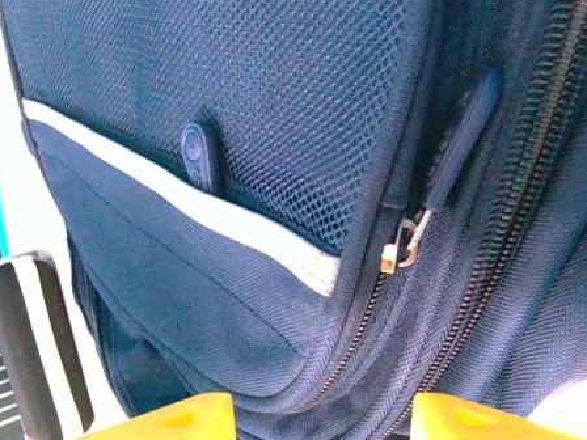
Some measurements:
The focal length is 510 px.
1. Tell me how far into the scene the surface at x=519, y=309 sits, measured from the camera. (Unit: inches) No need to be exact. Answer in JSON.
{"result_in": 5}
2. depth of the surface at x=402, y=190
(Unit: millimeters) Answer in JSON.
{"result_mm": 111}
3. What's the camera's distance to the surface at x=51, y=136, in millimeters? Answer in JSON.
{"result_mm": 235}
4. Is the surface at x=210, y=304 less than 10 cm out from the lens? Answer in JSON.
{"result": false}
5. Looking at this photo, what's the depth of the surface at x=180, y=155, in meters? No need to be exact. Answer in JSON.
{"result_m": 0.16}
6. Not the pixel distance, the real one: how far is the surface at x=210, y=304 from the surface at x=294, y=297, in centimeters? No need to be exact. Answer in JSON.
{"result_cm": 4}
